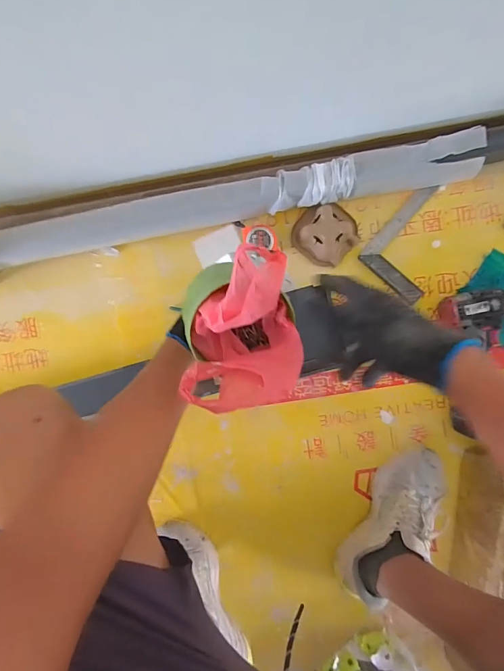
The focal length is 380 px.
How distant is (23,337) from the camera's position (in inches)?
28.22

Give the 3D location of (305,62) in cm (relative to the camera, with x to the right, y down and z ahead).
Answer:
(14.5, -74.4, 108.0)

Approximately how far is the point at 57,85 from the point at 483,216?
1.00m

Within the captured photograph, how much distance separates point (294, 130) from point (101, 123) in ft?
1.80

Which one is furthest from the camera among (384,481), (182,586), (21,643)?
(384,481)

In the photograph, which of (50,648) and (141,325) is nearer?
(50,648)

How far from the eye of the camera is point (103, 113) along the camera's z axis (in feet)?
3.33

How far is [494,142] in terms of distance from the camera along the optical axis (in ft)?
2.26

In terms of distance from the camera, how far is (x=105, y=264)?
705 millimetres

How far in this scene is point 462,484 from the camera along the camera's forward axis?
0.69 metres

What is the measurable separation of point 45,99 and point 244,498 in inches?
41.01

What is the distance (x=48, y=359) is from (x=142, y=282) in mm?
237

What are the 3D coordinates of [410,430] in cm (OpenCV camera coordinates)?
(29.7, 18.0, 72.0)

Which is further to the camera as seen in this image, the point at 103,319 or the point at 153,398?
the point at 103,319

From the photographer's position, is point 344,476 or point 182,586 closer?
point 182,586

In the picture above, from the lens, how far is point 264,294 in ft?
1.24

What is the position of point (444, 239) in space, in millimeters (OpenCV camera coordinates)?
(347, -172, 707)

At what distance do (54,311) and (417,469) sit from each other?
71.8 centimetres

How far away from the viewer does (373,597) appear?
0.60 metres

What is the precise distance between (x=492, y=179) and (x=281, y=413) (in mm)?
565

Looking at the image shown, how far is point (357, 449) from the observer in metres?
0.71

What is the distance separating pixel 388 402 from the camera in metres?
0.71

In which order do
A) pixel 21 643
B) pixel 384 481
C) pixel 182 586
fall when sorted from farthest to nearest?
pixel 384 481 > pixel 182 586 > pixel 21 643
